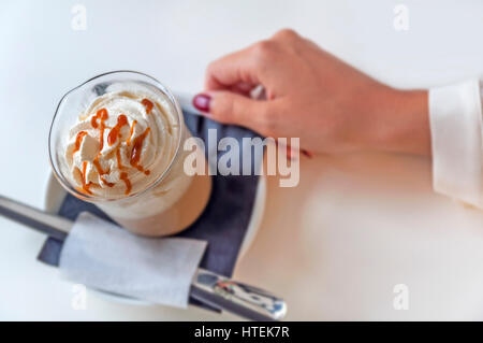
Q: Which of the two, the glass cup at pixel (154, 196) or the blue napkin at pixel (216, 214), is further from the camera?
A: The blue napkin.
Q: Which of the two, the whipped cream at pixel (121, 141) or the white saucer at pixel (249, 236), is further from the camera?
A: The white saucer.
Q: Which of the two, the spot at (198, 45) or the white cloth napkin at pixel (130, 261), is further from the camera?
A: The spot at (198, 45).
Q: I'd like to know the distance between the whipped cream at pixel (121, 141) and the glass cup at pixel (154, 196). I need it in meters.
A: 0.039 m.
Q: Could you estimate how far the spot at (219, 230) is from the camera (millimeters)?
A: 412 mm.
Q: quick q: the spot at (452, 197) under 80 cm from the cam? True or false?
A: True.
